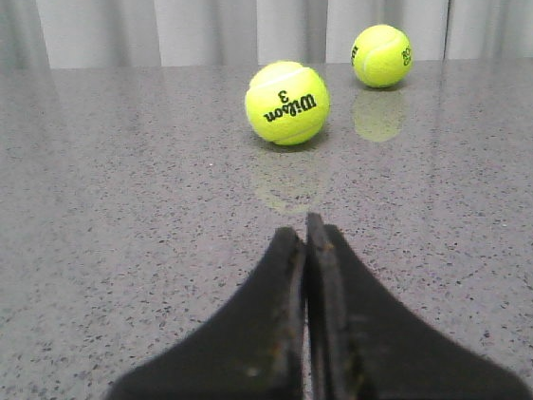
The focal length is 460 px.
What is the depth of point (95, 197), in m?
0.333
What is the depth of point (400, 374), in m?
0.059
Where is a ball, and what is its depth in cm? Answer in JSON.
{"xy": [287, 100], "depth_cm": 36.6}
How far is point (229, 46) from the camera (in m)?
0.666
